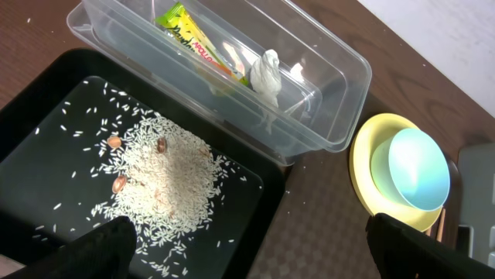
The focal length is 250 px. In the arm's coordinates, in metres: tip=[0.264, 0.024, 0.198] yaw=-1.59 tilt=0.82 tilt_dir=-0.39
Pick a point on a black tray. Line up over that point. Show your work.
Black tray: at (42, 157)
Where the gripper would land: (181, 220)
Gap right in the picture ≈ -0.141 m
Gap up in the picture ≈ 0.058 m
Picture right, in the arm's axes = (cos(yaw), sin(yaw)) = (cos(-1.59), sin(-1.59)) = (-0.019, -1.000)
Picture up, in the arm's axes = (-sin(yaw), cos(yaw)) = (1.000, -0.019)
Move = gap right * picture right + gap up * picture up = -0.141 * (-0.019, -1.000) + 0.058 * (1.000, -0.019) = (0.061, 0.140) m
Target = tip + move = (0.264, 0.024) + (0.061, 0.140) = (0.325, 0.164) m
Distance to move = sqrt(0.061^2 + 0.140^2) = 0.153 m
Lined up before moving (within 0.02 m)? 0.153 >= 0.02, so no
